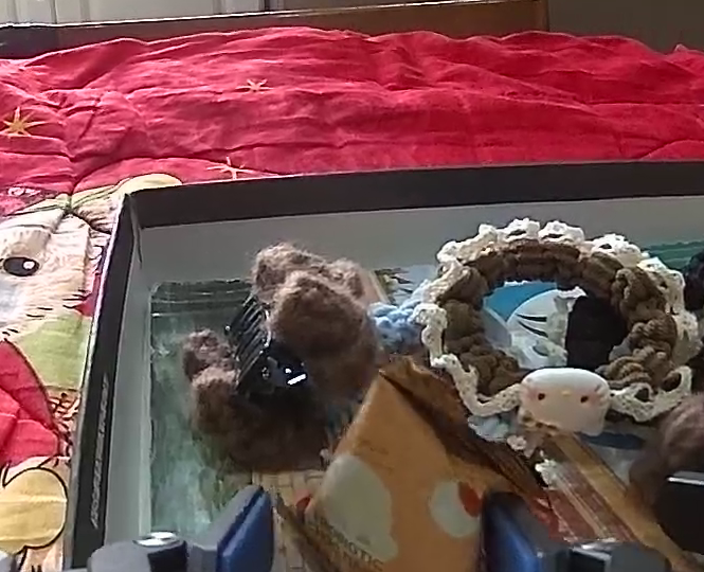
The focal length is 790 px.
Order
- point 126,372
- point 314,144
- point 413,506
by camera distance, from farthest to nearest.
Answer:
point 314,144
point 126,372
point 413,506

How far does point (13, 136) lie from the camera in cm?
38.4

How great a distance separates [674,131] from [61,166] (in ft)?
1.083

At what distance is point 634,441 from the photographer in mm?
206

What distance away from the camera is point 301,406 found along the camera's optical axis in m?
0.191

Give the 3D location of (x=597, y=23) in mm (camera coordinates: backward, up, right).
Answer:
(-1361, 491, 451)

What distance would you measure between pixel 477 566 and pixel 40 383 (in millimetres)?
157

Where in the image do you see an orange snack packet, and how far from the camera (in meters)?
[413,522], 0.140 meters

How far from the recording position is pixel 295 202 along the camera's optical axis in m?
0.266

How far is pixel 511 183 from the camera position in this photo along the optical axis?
27.9cm

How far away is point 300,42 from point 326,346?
350 millimetres

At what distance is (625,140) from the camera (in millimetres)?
403

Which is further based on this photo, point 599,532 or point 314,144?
point 314,144

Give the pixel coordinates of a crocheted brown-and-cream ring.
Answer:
(561, 321)

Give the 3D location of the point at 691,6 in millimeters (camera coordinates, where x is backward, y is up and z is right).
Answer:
(-1365, 550, 654)

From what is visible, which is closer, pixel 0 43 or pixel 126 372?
pixel 126 372

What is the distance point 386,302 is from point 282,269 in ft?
0.151

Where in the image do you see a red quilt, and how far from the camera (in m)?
[291, 109], 0.404 m

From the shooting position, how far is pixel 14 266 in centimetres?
28.5

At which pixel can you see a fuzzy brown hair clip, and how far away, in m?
(281, 363), 0.187 m

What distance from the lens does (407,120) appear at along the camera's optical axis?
40.0 centimetres

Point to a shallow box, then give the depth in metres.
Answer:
(95, 385), 0.181 metres
